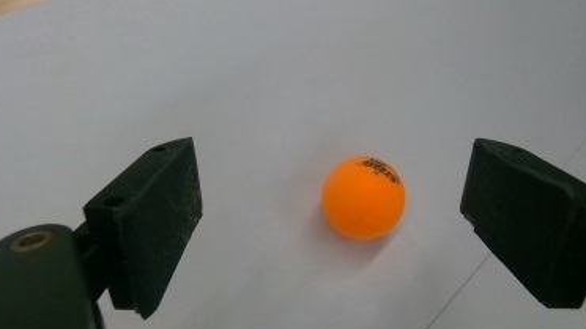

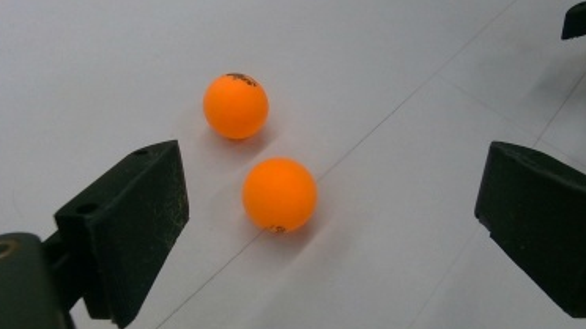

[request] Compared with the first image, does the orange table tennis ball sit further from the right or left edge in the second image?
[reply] Right.
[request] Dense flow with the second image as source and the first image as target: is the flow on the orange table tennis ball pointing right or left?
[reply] Right.
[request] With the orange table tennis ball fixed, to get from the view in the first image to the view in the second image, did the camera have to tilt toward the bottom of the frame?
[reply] Yes.
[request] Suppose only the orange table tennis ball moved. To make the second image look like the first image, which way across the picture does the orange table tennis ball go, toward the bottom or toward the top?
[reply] Toward the bottom.
